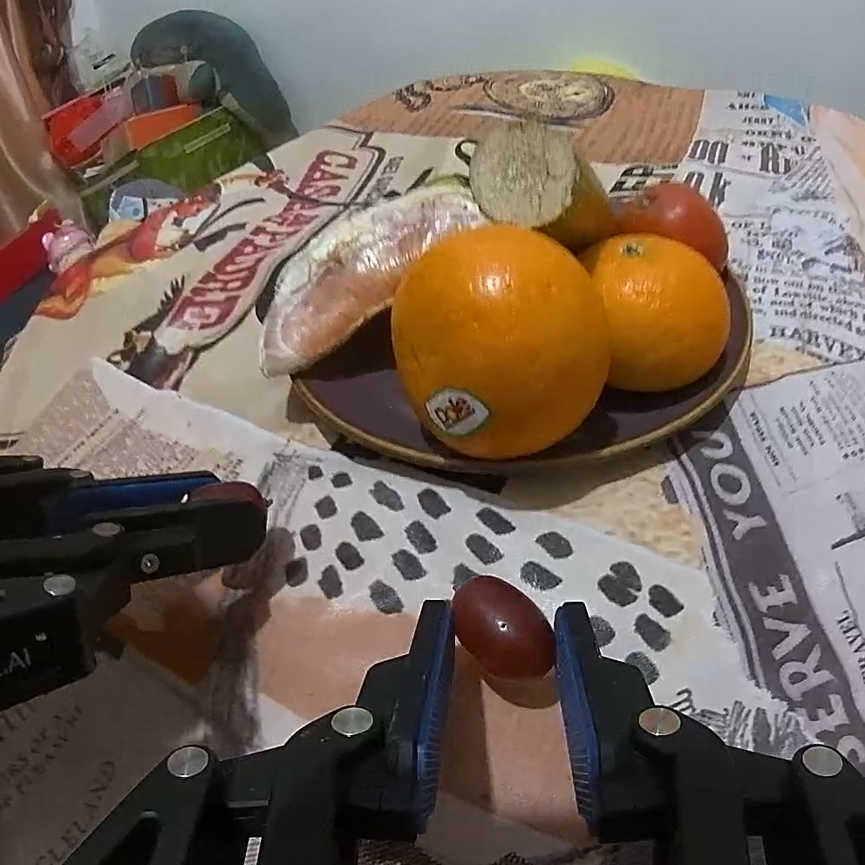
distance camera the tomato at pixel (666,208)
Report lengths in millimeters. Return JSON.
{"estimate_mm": 188}
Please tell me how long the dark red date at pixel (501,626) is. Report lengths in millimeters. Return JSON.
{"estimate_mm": 28}
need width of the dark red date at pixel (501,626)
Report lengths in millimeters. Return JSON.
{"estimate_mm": 19}
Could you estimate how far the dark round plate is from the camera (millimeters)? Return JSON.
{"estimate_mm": 189}
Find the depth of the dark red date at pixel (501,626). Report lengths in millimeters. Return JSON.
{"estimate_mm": 122}
